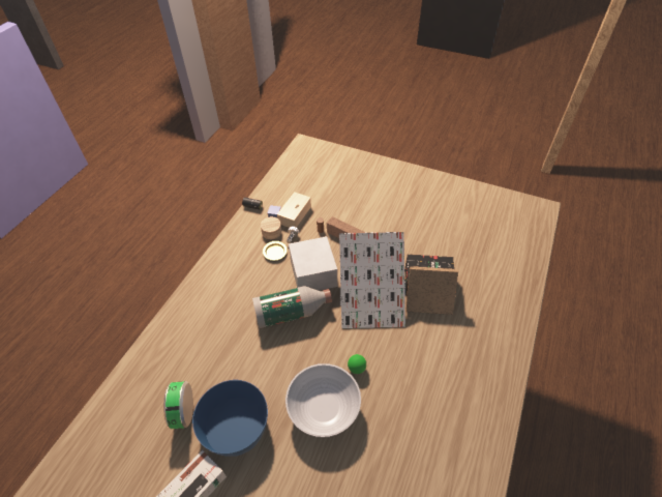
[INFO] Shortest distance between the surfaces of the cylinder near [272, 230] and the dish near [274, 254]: 18 millimetres
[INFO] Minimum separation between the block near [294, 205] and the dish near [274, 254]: 62 millimetres
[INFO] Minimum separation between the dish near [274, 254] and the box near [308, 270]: 20 millimetres
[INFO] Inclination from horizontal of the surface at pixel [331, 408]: 0°
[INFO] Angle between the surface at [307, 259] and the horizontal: 0°
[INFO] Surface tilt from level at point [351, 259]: 44°
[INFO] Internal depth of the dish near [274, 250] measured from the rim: 8 millimetres
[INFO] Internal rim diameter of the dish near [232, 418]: 136 millimetres
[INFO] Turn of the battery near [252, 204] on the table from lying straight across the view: 16°
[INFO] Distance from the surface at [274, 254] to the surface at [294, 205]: 150 millimetres
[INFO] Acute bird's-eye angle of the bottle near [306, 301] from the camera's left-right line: 16°
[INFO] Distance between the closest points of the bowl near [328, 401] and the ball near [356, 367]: 24 millimetres
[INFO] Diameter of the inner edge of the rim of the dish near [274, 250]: 50 millimetres
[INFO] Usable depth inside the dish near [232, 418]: 54 millimetres
